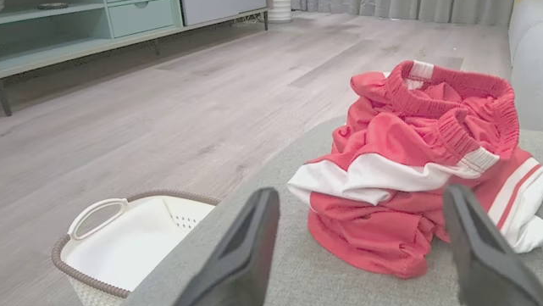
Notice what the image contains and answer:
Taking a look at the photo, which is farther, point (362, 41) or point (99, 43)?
point (362, 41)

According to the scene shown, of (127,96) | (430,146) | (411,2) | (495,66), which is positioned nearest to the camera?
(430,146)

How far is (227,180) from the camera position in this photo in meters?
1.193

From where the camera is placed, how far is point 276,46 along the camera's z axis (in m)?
2.756

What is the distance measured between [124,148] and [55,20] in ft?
3.386

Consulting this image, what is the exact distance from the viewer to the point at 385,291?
0.266 meters

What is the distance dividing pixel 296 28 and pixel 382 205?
3.227m

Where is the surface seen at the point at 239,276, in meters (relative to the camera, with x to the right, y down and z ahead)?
(-0.006, 0.023, 0.079)

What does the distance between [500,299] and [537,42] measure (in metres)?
1.431

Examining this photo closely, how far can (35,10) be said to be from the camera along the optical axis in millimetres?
1866

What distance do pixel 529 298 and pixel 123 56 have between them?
2732mm

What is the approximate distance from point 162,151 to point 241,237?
1.340 meters

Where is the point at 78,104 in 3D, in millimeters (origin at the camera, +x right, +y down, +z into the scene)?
(-758, -192, 1836)

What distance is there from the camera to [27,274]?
90.4 centimetres

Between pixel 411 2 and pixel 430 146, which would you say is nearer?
pixel 430 146

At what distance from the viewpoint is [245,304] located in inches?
3.18

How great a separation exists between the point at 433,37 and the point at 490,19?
0.947 meters

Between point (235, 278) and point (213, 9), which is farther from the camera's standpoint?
point (213, 9)

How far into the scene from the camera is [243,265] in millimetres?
82

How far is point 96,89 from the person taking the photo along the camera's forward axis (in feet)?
6.631

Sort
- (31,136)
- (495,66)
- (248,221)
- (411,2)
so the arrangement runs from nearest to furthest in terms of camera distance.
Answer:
(248,221)
(31,136)
(495,66)
(411,2)

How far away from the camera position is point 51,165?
1.348 m

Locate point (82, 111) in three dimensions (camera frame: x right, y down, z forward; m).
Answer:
(-0.712, -0.159, 1.760)
